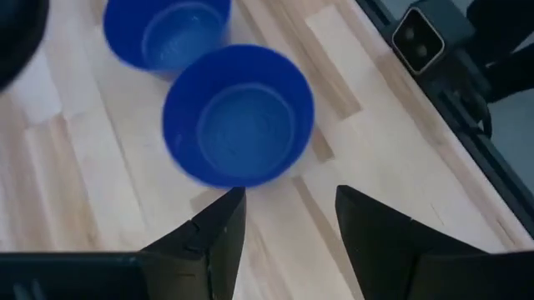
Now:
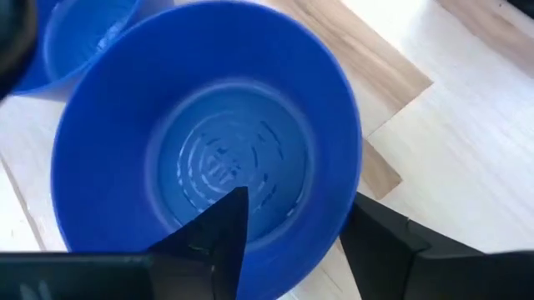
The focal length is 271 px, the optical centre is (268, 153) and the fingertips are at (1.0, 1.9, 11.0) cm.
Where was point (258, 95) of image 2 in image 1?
[269, 95]
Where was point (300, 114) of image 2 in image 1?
[290, 109]
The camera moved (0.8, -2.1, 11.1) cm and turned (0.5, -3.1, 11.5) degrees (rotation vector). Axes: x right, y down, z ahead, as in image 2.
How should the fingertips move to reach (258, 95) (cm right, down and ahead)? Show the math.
Match in image 1: (269, 95)
Lens distortion: small, but the shift is too small to rely on once the turn is undone
Depth by eye ≈ 14.7 cm
Right of the camera = (x - centre x) × depth / focal length = (258 - 268) × 14.7 / 271 = -0.5 cm
Down from the camera = (y - centre y) × depth / focal length = (95 - 153) × 14.7 / 271 = -3.1 cm
From the fingertips = (right, down, depth) - fingertips = (-0.5, -3.1, 14.7) - (1.0, 1.9, 11.0) = (-1.5, -5.0, 3.7) cm
Would the fingertips close on that exact spot? no
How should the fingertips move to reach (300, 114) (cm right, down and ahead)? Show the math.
Match in image 1: (290, 109)
Lens distortion: small
Corrected for the turn = (290, 109) rotated by (-0.5, 3.1, -11.5) degrees = (296, 106)
Parallax in y = 106 - 114 = -8 px, too small to triangulate
Depth by eye ≈ 13.8 cm
Right of the camera = (x - centre x) × depth / focal length = (300 - 268) × 13.8 / 271 = 1.6 cm
Down from the camera = (y - centre y) × depth / focal length = (114 - 153) × 13.8 / 271 = -2.0 cm
From the fingertips = (right, down, depth) - fingertips = (1.6, -2.0, 13.8) - (1.0, 1.9, 11.0) = (0.6, -3.9, 2.8) cm
Would the fingertips close on that exact spot? no
